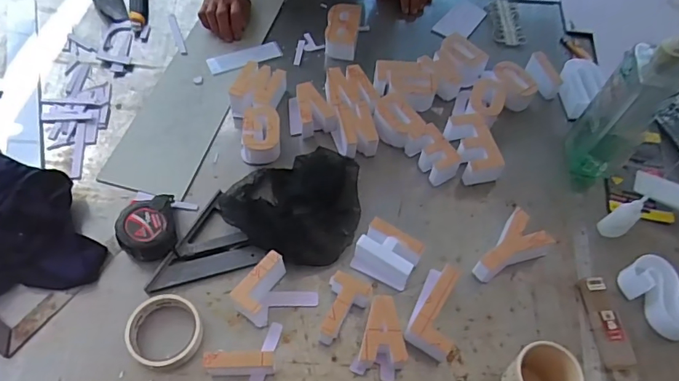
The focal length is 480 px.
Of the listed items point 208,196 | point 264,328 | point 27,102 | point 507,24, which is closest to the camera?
point 264,328

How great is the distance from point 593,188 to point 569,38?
15.93 inches

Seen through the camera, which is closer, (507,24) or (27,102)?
(27,102)

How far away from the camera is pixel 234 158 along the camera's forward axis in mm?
798

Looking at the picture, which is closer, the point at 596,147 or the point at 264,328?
the point at 264,328

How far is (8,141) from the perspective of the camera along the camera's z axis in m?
0.773

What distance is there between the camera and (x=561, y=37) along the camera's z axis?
3.410 feet

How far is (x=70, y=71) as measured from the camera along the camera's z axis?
0.873m

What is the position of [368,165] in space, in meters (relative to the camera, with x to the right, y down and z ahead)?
(0.048, -0.042, 0.817)

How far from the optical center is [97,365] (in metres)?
0.602

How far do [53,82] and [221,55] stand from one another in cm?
29.6

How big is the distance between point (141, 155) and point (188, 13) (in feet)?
1.171

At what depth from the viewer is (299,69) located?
91.4 cm

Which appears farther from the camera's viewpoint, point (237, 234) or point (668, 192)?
point (668, 192)

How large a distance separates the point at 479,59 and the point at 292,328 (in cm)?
61.0

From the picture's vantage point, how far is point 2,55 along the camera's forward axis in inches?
34.75

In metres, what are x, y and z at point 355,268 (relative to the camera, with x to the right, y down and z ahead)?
(0.023, 0.113, 0.697)

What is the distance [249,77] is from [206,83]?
9.8cm

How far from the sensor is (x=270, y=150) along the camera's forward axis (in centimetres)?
76.7

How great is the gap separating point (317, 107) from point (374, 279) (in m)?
0.304

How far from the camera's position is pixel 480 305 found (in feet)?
2.237

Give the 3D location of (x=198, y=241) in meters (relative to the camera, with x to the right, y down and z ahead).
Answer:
(-0.203, 0.073, 0.701)

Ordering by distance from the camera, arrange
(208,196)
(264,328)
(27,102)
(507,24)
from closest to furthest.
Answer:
(264,328)
(208,196)
(27,102)
(507,24)
